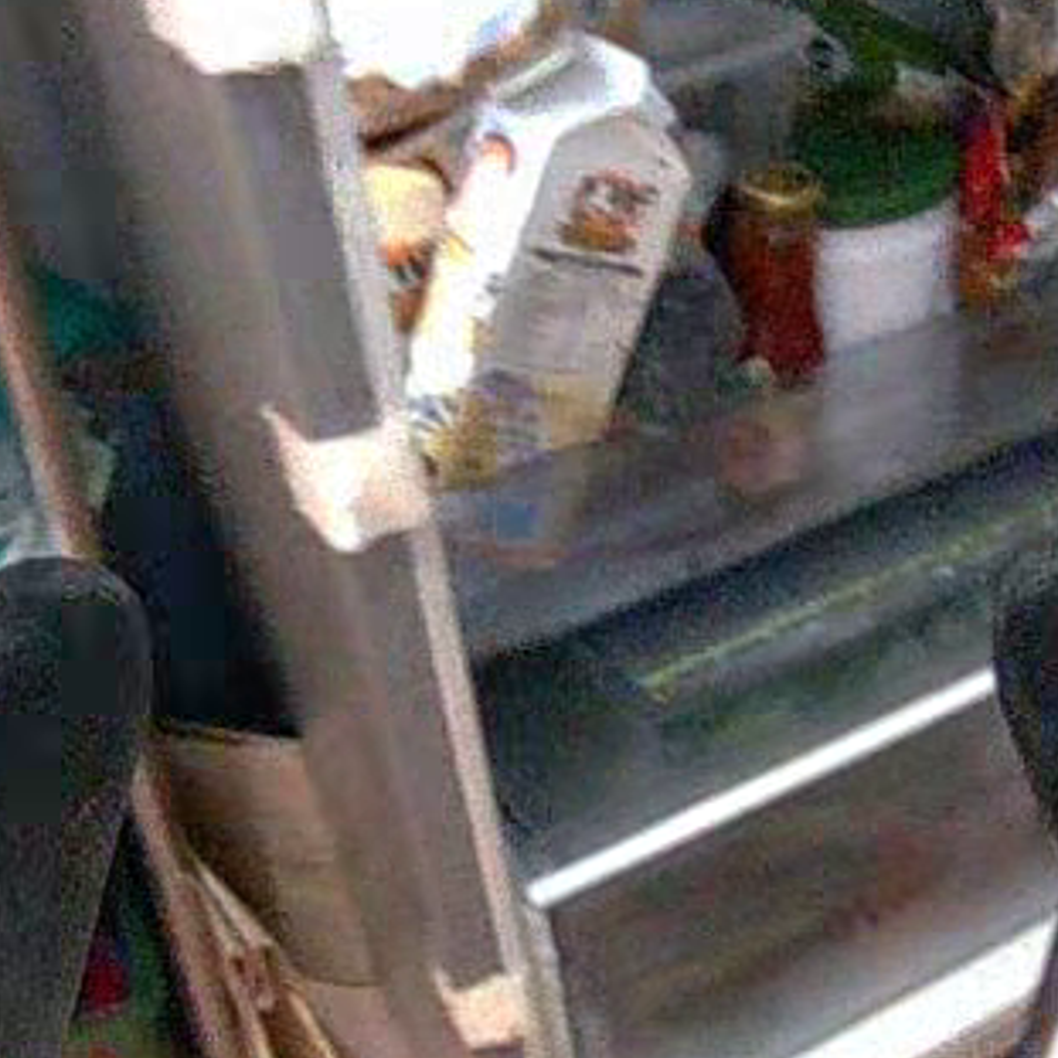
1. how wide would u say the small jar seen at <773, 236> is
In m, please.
0.041 m
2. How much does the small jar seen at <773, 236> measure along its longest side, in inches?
3.9 in
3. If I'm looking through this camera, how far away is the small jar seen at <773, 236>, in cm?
63.4 cm
